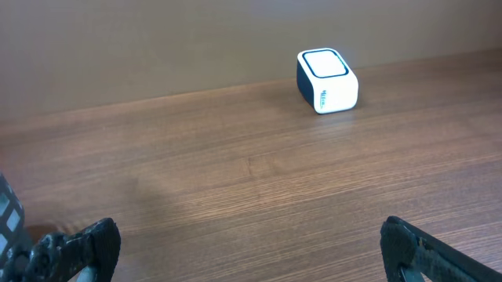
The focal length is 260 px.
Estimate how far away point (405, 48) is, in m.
0.661
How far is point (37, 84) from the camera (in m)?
0.526
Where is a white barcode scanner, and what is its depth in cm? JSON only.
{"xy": [326, 79], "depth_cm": 45.9}
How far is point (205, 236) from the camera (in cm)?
28.0
